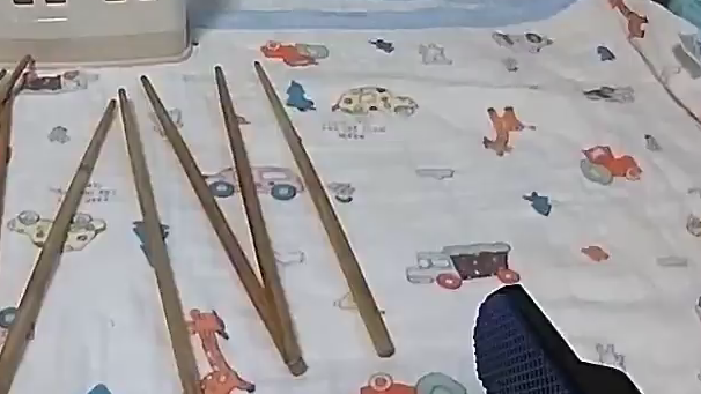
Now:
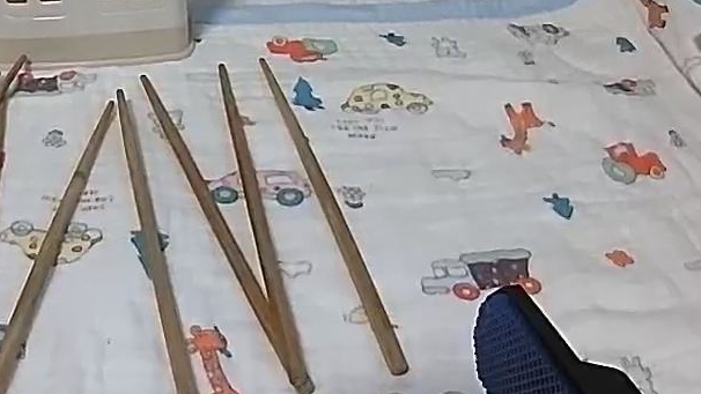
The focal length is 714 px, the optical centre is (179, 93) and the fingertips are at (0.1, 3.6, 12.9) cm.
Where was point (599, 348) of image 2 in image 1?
[582, 340]
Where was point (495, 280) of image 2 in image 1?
[476, 271]
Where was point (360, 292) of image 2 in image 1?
[349, 280]
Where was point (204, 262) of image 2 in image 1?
[202, 252]
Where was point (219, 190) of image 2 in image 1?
[216, 184]
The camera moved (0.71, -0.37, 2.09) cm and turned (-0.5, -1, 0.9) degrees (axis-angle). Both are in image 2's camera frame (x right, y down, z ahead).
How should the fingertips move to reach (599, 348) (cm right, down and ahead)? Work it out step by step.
Match in image 1: (582, 340)
Lens distortion: too large to triangulate
Estimated depth ~ 25.6 cm
Right of the camera ~ 18.2 cm
Down from the camera ~ 11.0 cm
Offset = (right, down, depth) - fingertips = (18.2, 11.0, 25.6) - (0.1, 3.6, 12.9) = (18.1, 7.4, 12.7) cm
Would the fingertips close on that exact spot? no
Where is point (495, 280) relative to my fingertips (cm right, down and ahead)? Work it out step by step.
Match in image 1: (476, 271)
Lens distortion: too large to triangulate
Estimated depth ~ 29.8 cm
Right of the camera ~ 14.6 cm
Down from the camera ~ 8.6 cm
Offset = (right, down, depth) - fingertips = (14.6, 8.6, 29.8) - (0.1, 3.6, 12.9) = (14.5, 5.0, 16.9) cm
Would the fingertips close on that exact spot? no
